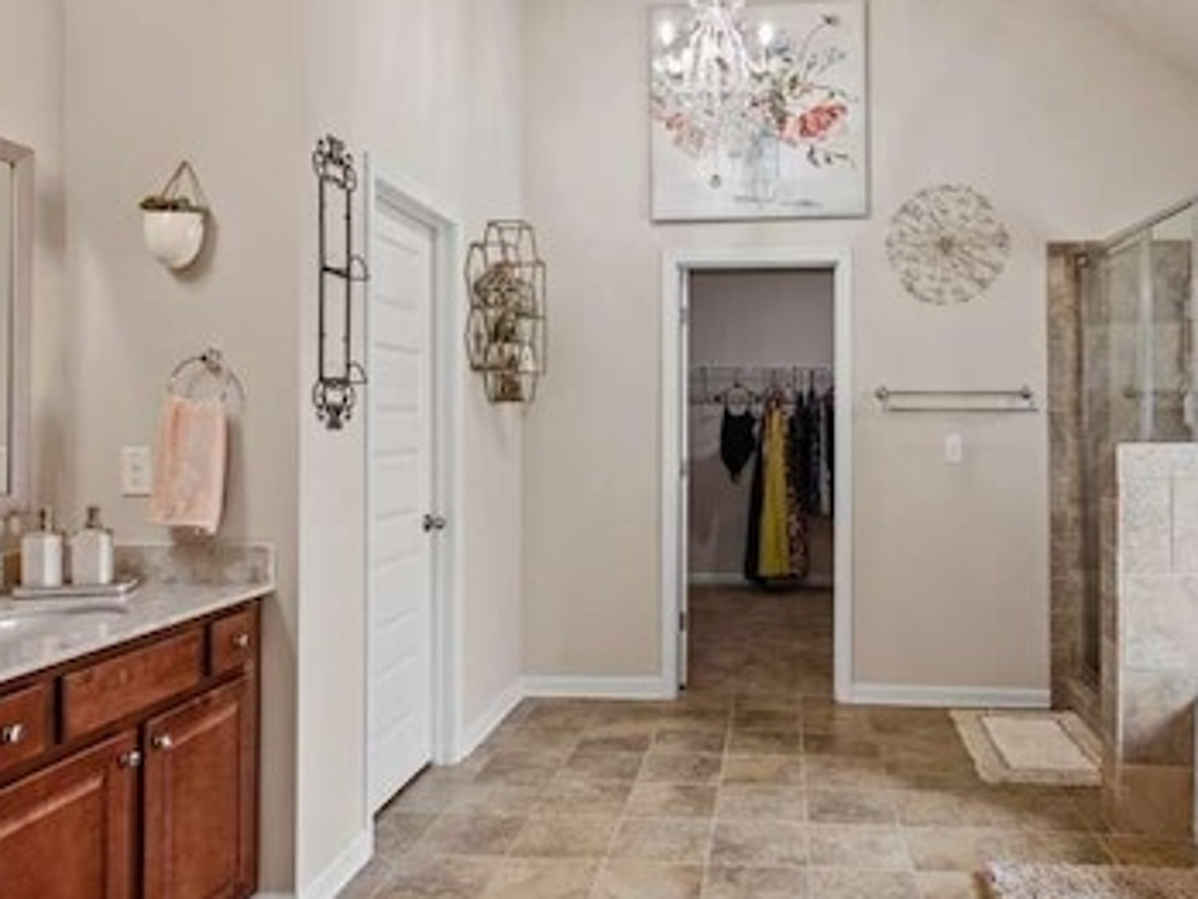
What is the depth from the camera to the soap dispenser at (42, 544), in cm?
218.9
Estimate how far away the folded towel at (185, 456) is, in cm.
231.4
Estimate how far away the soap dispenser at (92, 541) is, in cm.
223.2
